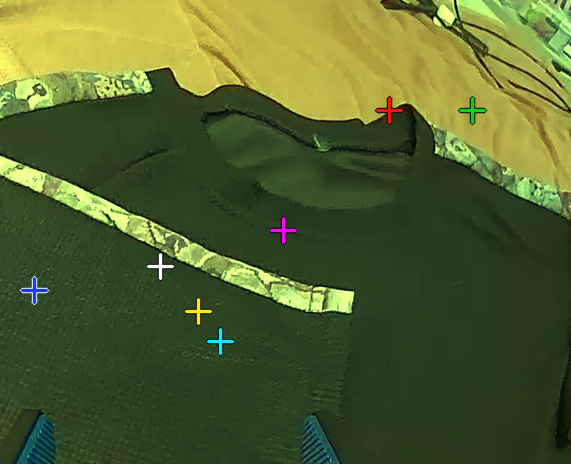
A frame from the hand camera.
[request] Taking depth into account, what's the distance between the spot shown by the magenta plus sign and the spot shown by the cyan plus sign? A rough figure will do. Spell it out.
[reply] eight centimetres
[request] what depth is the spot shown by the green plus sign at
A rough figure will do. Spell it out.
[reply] forty-four centimetres
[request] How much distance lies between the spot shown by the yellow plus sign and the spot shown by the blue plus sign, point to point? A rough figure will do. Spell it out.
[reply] seven centimetres
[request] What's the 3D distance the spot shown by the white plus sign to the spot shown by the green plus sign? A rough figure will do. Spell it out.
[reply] thirty-five centimetres
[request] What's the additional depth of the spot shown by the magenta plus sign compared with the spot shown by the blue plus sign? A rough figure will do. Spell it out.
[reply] eight centimetres
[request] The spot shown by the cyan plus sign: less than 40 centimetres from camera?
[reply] yep
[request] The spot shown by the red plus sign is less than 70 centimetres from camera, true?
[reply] yep
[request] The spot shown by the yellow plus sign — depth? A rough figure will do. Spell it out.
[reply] twenty centimetres
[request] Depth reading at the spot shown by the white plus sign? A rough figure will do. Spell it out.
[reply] twenty centimetres
